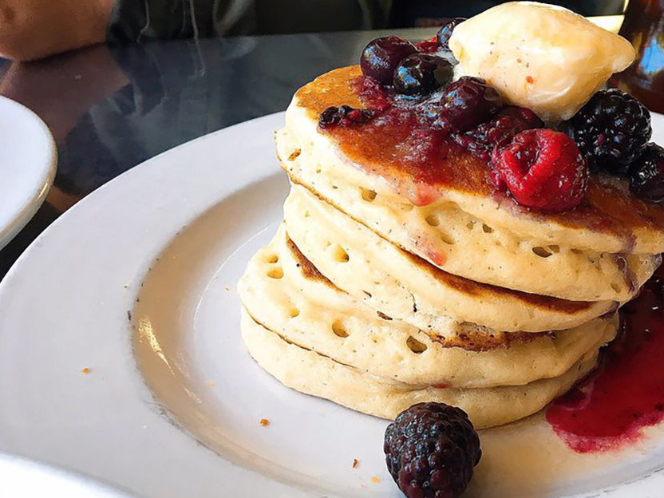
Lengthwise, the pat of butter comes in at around 5.9 cm.
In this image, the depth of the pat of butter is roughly 36.6 cm.
